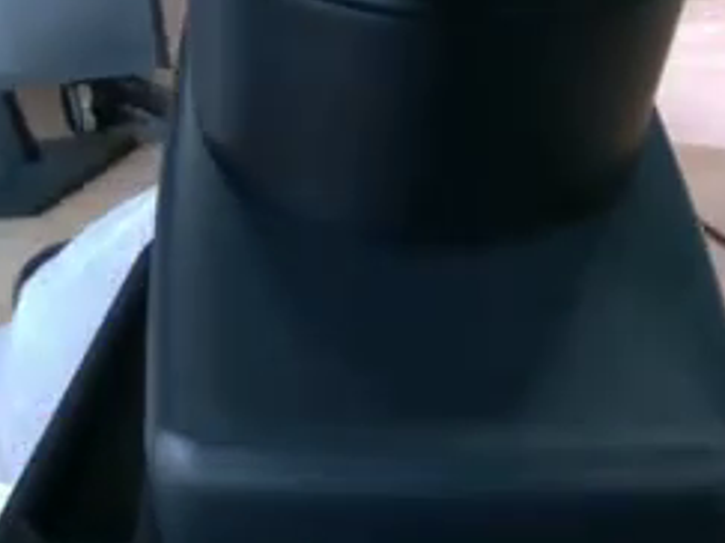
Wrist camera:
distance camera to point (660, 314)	6.9 cm
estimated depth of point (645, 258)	7.2 cm
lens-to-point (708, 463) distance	6.3 cm
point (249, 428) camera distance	6.1 cm
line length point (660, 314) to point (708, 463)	1.1 cm
